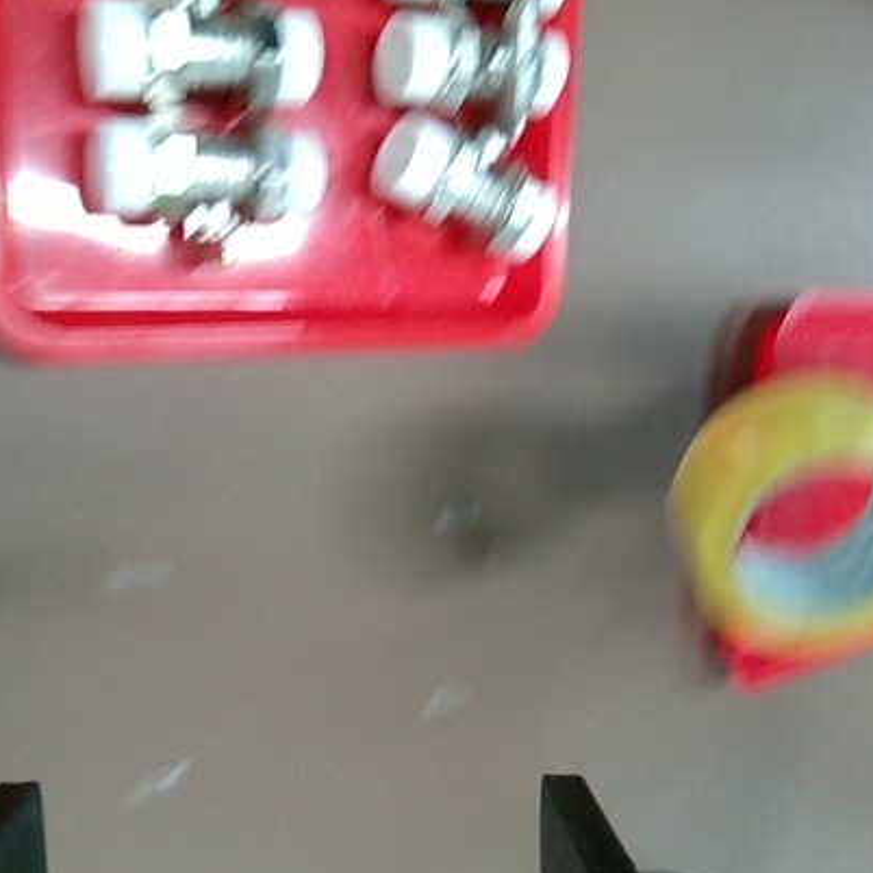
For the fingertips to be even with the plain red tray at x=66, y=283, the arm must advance 10 in.
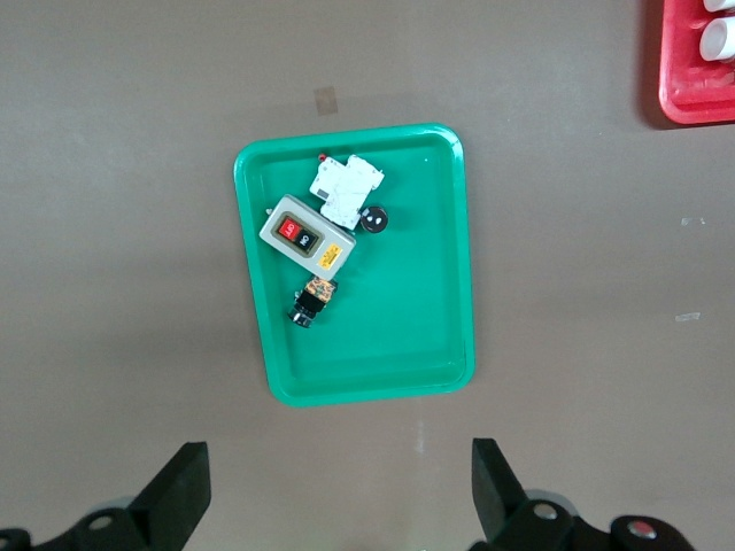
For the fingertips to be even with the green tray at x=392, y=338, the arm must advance 16 in.
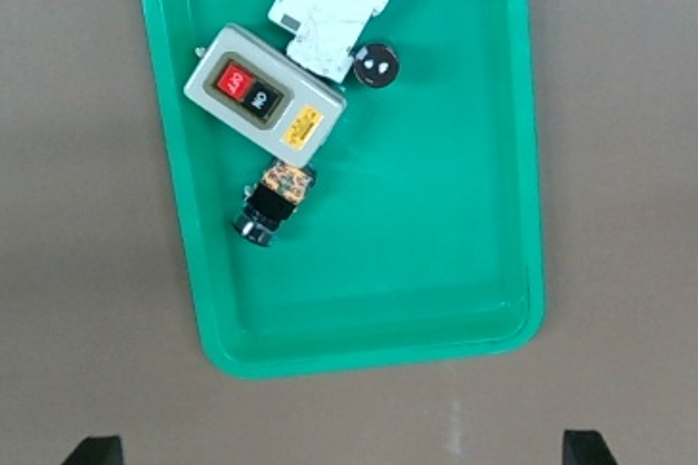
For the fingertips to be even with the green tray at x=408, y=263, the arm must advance 16 in.
